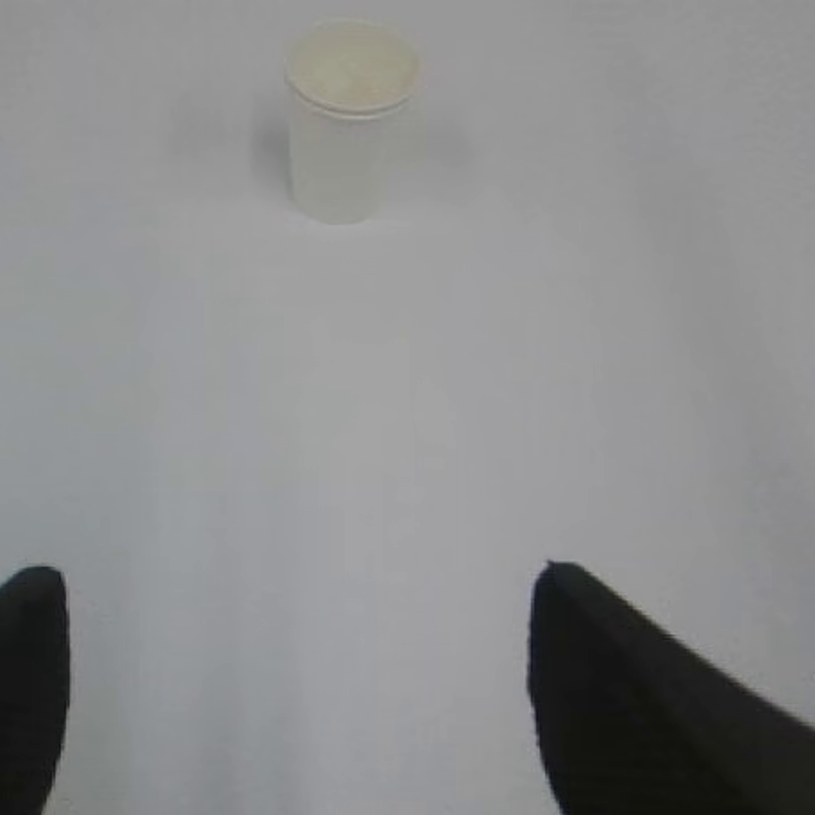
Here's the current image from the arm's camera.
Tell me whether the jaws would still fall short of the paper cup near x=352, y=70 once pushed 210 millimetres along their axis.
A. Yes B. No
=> A
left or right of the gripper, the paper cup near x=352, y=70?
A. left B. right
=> B
